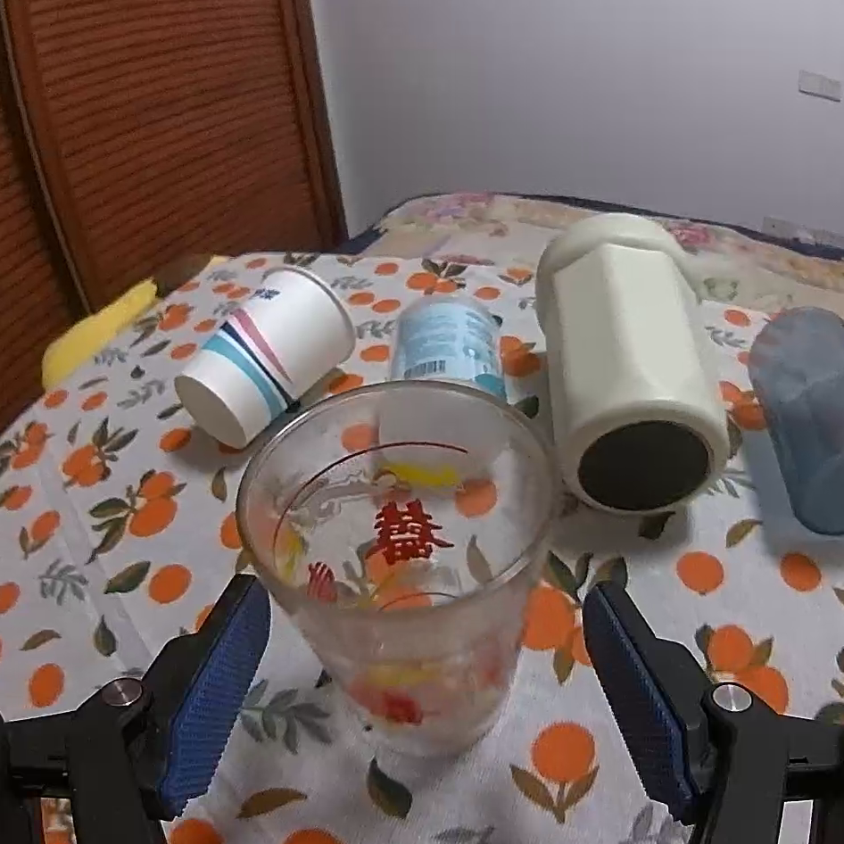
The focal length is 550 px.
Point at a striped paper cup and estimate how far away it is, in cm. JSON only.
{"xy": [263, 363], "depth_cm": 25.8}
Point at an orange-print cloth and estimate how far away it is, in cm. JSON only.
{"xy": [798, 653], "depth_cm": 16.2}
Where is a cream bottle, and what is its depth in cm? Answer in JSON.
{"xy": [629, 376], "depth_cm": 18.7}
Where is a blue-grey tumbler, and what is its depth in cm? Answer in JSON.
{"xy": [830, 421], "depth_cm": 18.2}
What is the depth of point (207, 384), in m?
0.244
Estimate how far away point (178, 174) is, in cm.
83.6
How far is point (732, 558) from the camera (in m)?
0.199
